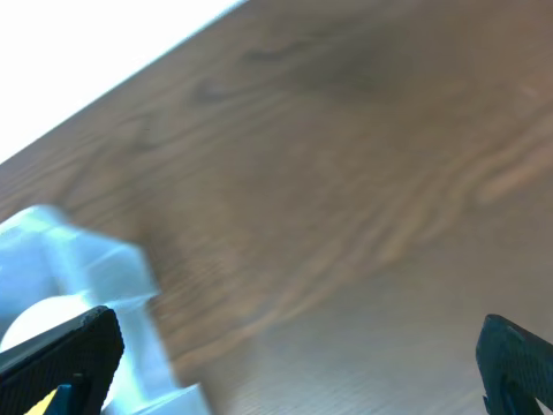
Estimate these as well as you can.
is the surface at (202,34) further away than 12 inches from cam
Yes

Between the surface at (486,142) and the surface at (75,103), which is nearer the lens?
The surface at (486,142)

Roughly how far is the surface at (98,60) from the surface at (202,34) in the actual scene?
About 4.9 inches

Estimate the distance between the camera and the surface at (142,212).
About 17.2 inches

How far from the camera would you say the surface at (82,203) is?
About 18.1 inches

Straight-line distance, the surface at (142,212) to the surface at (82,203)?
About 3.3 inches

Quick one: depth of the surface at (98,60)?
About 16.8 inches

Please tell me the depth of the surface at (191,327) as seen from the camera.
About 15.7 inches

